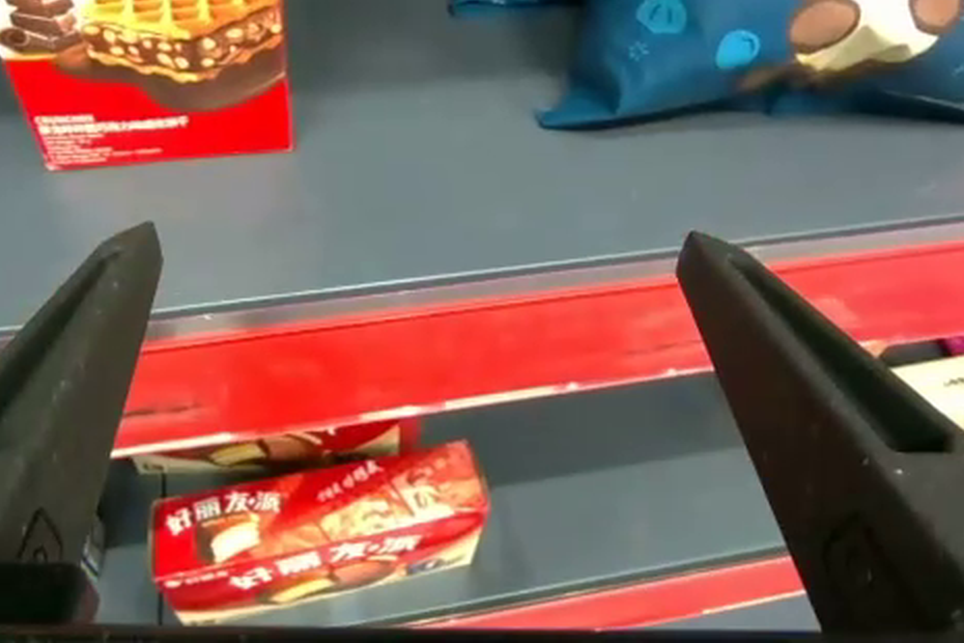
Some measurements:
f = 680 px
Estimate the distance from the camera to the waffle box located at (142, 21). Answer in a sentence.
The depth of the waffle box located at (142, 21) is 9.2 inches.
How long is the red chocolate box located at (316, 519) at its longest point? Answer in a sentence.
Judging from the image, the red chocolate box located at (316, 519) is about 9.3 inches long.
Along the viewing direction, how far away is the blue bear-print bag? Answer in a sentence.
The blue bear-print bag appears at a camera distance of 9.7 inches.
